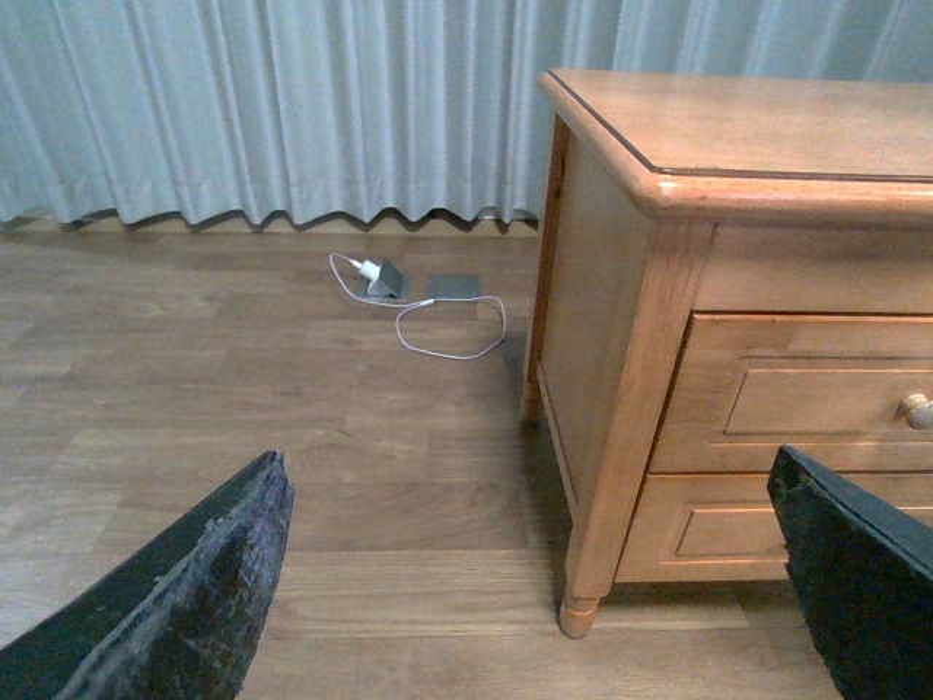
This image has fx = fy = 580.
> how much further forward from fingertips to the drawer at (818, 385)
1: 28cm
2: 45cm
3: 11cm
4: 18cm
1
> lateral offset of the drawer at (818, 385) from the gripper fingers?
1: left: 25cm
2: right: 25cm
2
